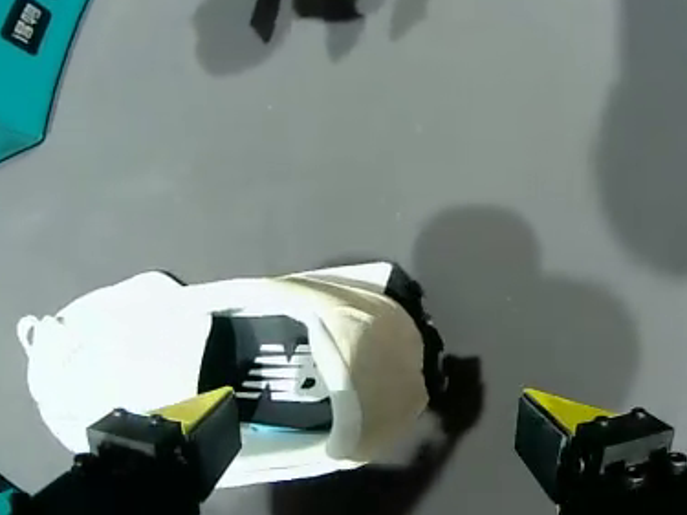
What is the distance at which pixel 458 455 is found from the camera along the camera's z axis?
8.00 inches

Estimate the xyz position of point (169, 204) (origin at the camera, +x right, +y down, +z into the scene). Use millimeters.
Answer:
(-123, -36, 251)

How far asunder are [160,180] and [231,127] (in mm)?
65

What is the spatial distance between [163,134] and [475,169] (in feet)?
0.72

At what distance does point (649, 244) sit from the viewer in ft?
0.61

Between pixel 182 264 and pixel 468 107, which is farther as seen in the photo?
pixel 182 264

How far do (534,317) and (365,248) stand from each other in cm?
10.6

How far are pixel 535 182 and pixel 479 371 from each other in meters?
0.12

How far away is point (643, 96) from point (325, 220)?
0.24 m

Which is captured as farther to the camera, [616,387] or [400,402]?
[616,387]

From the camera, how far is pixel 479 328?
0.21 metres

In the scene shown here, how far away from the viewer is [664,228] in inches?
7.30

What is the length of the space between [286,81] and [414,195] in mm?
117

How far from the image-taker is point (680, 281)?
180 millimetres

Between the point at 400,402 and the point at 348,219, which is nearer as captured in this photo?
the point at 400,402

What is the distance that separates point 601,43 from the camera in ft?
0.65

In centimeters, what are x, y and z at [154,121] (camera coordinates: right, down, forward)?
(-14.8, -10.2, 26.1)

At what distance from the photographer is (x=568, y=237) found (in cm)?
19.9

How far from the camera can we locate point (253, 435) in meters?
0.17

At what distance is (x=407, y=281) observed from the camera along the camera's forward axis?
21.5cm

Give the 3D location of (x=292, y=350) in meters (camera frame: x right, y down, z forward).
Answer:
(-0.027, 0.047, 0.191)
